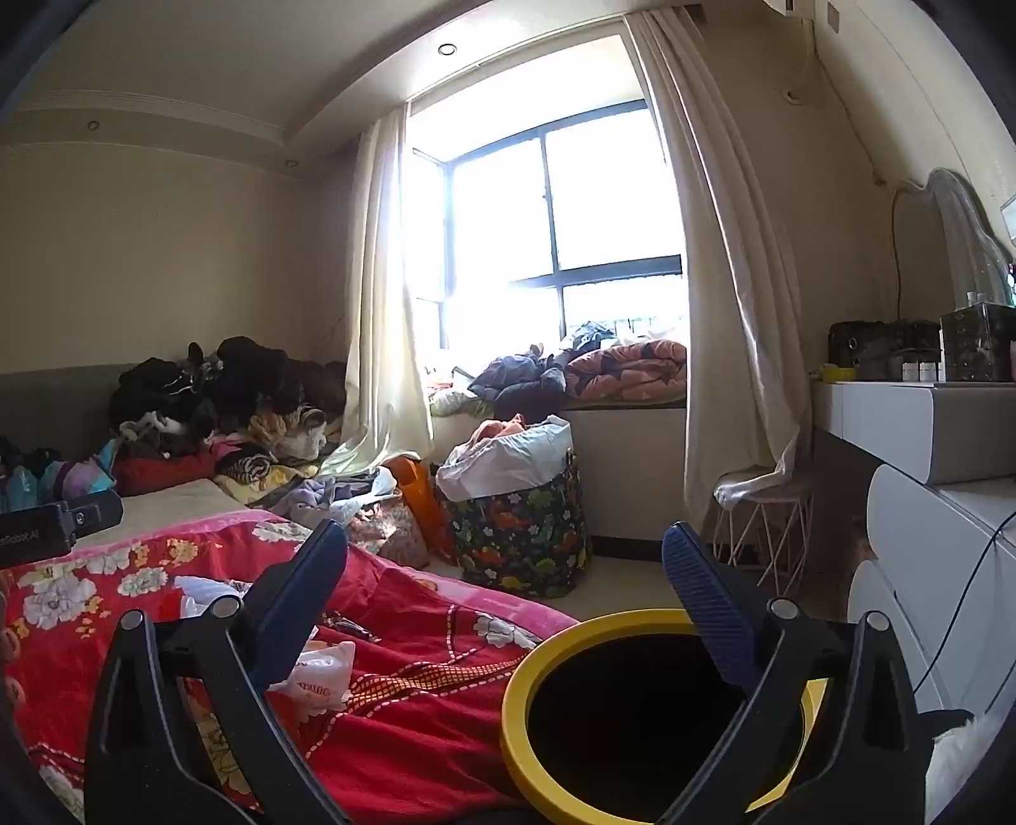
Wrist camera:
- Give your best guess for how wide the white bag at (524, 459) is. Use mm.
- 189 millimetres
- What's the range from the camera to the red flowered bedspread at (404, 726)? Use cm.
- 23.6 centimetres
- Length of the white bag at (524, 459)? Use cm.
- 50.8 centimetres
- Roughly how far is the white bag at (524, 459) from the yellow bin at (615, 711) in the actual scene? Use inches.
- 38.3 inches
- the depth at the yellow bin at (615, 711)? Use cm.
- 32.9 centimetres
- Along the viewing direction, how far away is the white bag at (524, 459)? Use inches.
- 50.4 inches
